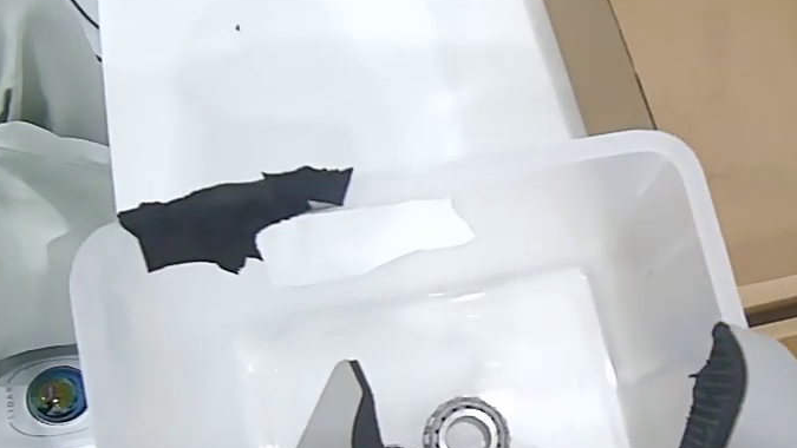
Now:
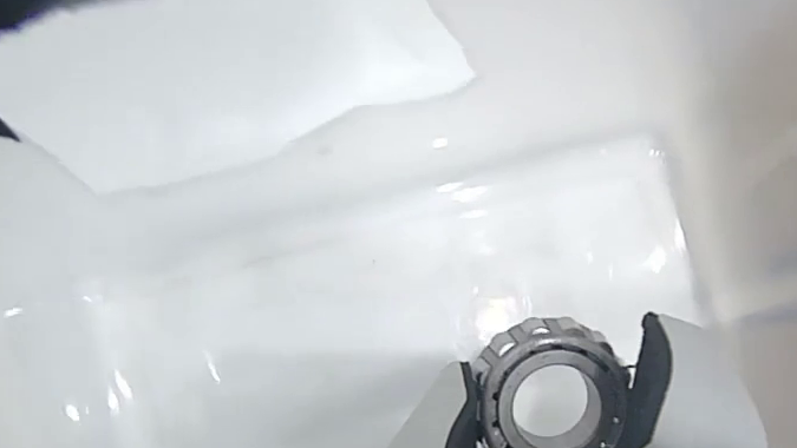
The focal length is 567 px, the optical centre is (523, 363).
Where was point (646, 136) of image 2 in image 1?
[578, 267]
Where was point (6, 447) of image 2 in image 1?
[168, 438]
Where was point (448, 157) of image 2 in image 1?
[458, 275]
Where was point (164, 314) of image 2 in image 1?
[279, 360]
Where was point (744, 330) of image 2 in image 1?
[639, 387]
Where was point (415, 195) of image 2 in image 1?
[437, 297]
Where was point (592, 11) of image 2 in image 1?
[533, 209]
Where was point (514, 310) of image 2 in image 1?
[494, 368]
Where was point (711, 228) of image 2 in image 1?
[617, 322]
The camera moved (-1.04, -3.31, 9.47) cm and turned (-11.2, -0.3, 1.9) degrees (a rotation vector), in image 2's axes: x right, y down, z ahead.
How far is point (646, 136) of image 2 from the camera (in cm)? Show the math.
Match in image 1: (578, 267)
Lens distortion: small
With the camera's turn undone = (578, 267) rotated by (11.2, 0.3, -1.9) degrees = (579, 145)
Disparity in x = 579 - 646 = -67 px
Pixels from centre = 579 - 523 = 56 px
Depth = (focal length * move right - pixels from centre * move ahead) / disparity = (567 * (-1.04) - 56 * 9.47) / (-67) = (-589.68 - 530.32) / (-67) = -1120 / (-67) = 16.7 cm
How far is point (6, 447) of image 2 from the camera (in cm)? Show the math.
Match in image 1: (168, 438)
Lens distortion: too large to triangulate
Estimated depth: about 14.7 cm
